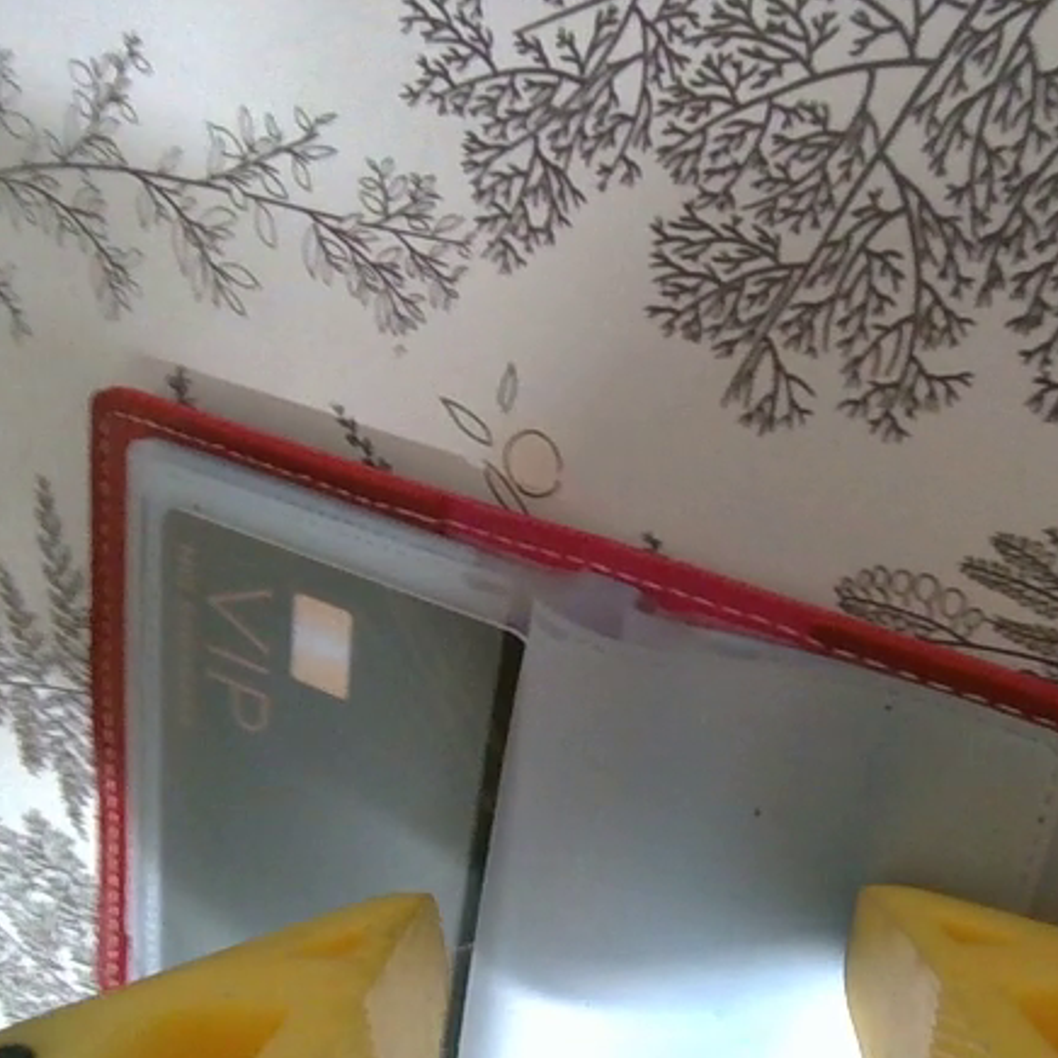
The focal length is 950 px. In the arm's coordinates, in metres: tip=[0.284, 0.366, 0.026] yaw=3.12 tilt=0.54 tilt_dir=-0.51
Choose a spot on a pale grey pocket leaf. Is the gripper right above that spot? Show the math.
Pale grey pocket leaf: pixel (729, 814)
Where the gripper would land: (671, 911)
Offset right in the image ≈ 0.006 m
Offset up in the image ≈ 0.012 m
Image right, in the arm's axes = (cos(yaw), sin(yaw)) = (cos(3.12), sin(3.12)) = (-1.000, 0.022)
Image up, in the arm's axes = (-sin(yaw), cos(yaw)) = (-0.022, -1.000)
Move = offset right × image right + offset up × image up = 0.006 × (-1.000, 0.022) + 0.012 × (-0.022, -1.000) = (-0.006, -0.012) m
Target = tip + move = (0.284, 0.366) + (-0.006, -0.012) = (0.278, 0.354) m
Length of the move = √((-0.006)² + (-0.012)²) = 0.013 m
Lined up (within 0.02 m)? 0.013 < 0.02, so yes
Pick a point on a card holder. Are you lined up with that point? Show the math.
Card holder: pixel (950, 656)
Where the gripper would land: (671, 911)
Offset right in the image ≈ 0.024 m
Offset up in the image ≈ 0.029 m
Image right, in the arm's axes = (cos(yaw), sin(yaw)) = (cos(3.12), sin(3.12)) = (-1.000, 0.022)
Image up, in the arm's axes = (-sin(yaw), cos(yaw)) = (-0.022, -1.000)
Move = offset right × image right + offset up × image up = 0.024 × (-1.000, 0.022) + 0.029 × (-0.022, -1.000) = (-0.025, -0.028) m
Target = tip + move = (0.284, 0.366) + (-0.025, -0.028) = (0.259, 0.338) m
Length of the move = √((-0.025)² + (-0.028)²) = 0.038 m
Lined up (within 0.02 m)? 0.038 ≥ 0.02, so no
